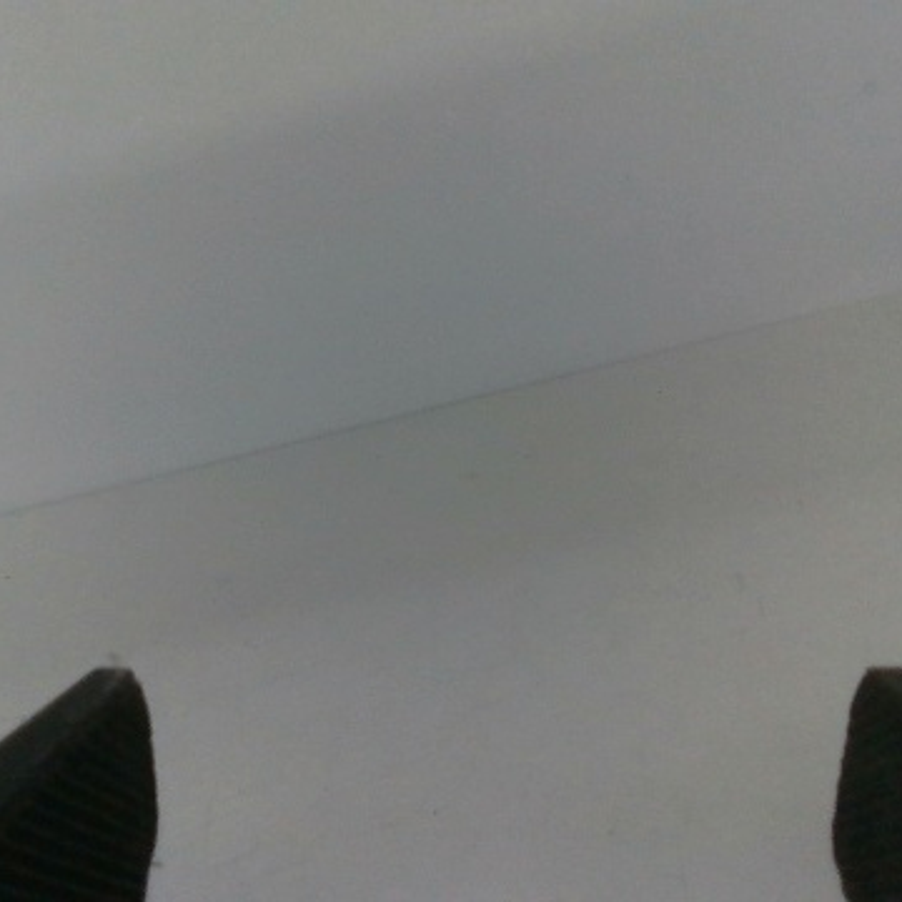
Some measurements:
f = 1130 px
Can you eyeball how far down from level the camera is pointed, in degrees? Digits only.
26
